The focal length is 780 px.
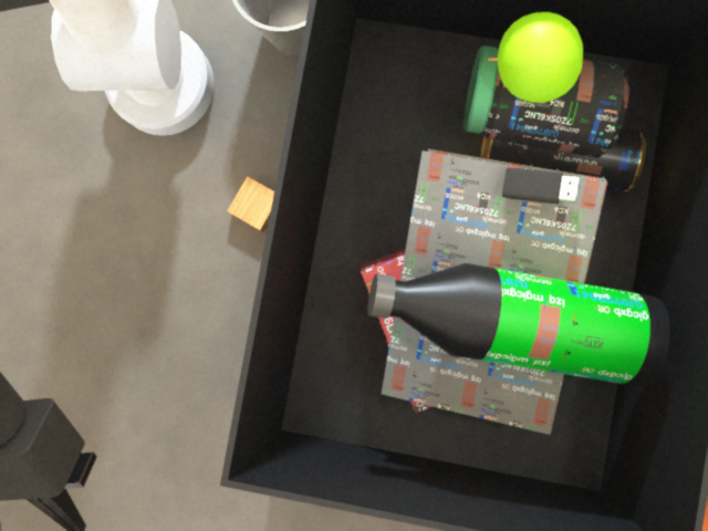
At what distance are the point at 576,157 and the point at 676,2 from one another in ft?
0.463

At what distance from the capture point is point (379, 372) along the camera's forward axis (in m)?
0.713

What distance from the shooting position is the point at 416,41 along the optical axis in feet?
2.394

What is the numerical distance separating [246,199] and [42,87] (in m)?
0.235

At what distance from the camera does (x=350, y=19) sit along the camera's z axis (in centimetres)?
69.3

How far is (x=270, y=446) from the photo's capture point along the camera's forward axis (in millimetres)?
632

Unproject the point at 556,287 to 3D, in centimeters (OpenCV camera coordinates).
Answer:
(14.2, 1.5, 54.6)

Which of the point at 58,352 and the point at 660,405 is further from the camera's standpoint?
the point at 58,352

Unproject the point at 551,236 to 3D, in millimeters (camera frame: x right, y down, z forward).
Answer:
(144, -21, 569)

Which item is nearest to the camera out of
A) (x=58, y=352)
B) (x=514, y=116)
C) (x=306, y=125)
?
(x=306, y=125)

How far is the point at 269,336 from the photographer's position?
1.843 ft

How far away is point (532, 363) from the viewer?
546 millimetres

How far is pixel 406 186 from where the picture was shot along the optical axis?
2.369ft

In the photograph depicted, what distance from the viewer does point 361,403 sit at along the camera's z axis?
71.2 centimetres

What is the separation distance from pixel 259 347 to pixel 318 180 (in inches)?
7.61

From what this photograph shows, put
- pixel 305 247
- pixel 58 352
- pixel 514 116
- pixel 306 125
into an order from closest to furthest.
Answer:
pixel 306 125
pixel 514 116
pixel 305 247
pixel 58 352

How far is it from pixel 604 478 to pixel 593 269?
0.608 feet

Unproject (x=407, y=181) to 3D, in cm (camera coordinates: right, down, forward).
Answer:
(5.0, -7.7, 72.2)

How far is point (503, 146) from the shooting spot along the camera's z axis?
66.7 centimetres

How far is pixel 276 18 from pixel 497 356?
0.397 m

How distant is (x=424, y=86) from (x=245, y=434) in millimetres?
370

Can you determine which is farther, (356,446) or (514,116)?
(356,446)
